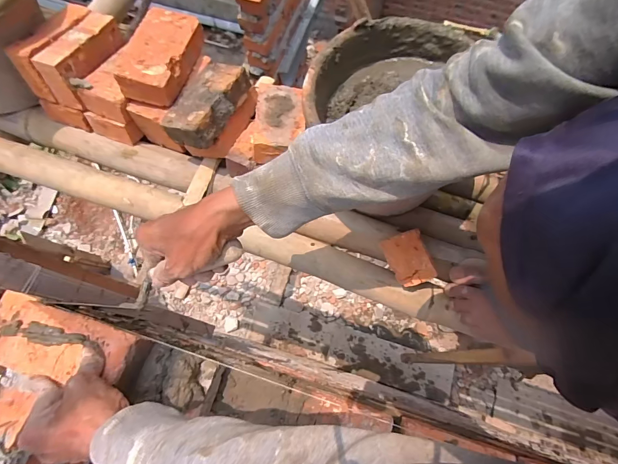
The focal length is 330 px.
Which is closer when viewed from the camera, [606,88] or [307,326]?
[606,88]

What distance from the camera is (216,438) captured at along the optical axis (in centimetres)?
26.3

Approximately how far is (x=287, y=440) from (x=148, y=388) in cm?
23.4

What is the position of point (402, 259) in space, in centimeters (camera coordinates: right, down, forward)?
(14.6, 4.4, 50.5)

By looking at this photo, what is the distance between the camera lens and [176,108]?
53.6 centimetres

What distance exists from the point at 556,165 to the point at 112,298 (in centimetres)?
64.7

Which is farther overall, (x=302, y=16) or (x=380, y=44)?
(x=302, y=16)

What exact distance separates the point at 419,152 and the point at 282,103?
374 mm

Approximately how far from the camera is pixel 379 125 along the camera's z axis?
279 mm

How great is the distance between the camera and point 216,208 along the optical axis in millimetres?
320

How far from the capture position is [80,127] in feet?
2.046

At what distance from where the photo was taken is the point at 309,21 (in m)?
1.446

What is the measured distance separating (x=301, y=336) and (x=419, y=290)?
2.469 meters

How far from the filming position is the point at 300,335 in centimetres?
284.1

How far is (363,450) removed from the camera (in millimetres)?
240

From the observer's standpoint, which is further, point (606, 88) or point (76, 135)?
point (76, 135)

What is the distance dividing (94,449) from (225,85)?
49.5cm

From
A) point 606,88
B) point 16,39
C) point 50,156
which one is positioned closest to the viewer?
point 606,88

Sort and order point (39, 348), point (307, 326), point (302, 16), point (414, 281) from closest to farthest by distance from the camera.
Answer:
point (39, 348)
point (414, 281)
point (302, 16)
point (307, 326)

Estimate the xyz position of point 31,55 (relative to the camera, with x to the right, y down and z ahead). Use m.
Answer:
(-0.418, -0.265, 0.539)

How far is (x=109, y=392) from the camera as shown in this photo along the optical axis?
0.328 meters

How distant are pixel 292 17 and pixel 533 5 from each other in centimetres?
130.1

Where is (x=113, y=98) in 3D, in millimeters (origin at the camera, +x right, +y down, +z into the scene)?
(-308, -210, 554)
